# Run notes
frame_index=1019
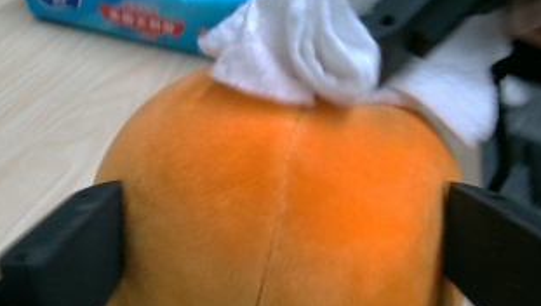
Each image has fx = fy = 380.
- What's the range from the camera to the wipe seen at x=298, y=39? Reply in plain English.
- It's roughly 90 millimeters from the lens.
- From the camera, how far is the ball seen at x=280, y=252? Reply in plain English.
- That's 73 millimeters.
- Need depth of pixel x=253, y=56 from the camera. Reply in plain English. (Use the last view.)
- It's roughly 93 millimeters from the lens.
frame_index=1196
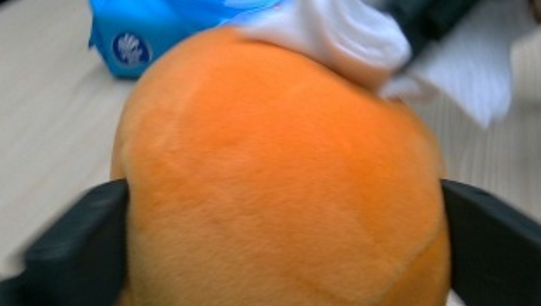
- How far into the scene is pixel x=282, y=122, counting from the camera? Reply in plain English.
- 80 millimeters, roughly.
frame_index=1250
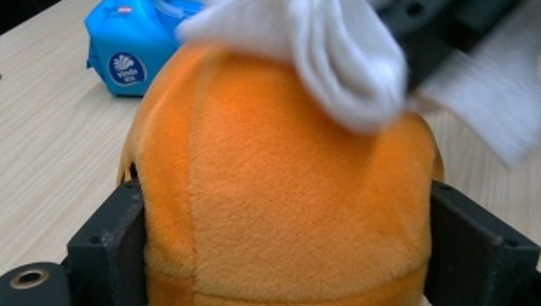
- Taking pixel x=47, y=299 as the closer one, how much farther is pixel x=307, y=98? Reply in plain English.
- It's 21 millimeters deeper.
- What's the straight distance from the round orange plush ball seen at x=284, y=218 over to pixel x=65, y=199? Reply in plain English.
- Best guess: 221 millimeters.
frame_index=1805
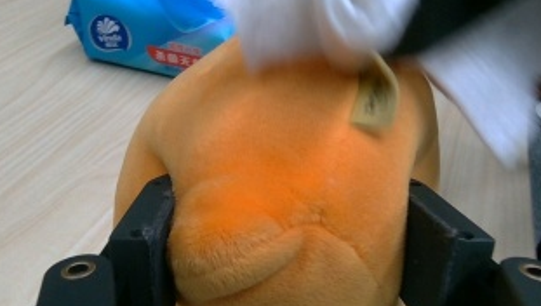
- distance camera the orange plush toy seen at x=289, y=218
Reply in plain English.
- 72 millimeters, roughly.
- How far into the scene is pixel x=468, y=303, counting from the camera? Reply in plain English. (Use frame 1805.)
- 73 millimeters or so.
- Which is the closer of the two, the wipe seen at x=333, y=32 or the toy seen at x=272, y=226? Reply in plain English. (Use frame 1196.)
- The toy is the nearer one.
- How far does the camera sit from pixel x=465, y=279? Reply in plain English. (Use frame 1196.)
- Close to 79 millimeters.
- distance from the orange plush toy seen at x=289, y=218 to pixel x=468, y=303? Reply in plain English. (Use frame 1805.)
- I'd say 38 millimeters.
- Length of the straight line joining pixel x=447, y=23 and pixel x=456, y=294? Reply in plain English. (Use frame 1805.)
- 56 millimeters
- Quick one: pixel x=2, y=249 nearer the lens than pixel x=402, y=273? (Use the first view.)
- no
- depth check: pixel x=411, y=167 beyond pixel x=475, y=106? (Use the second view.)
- no
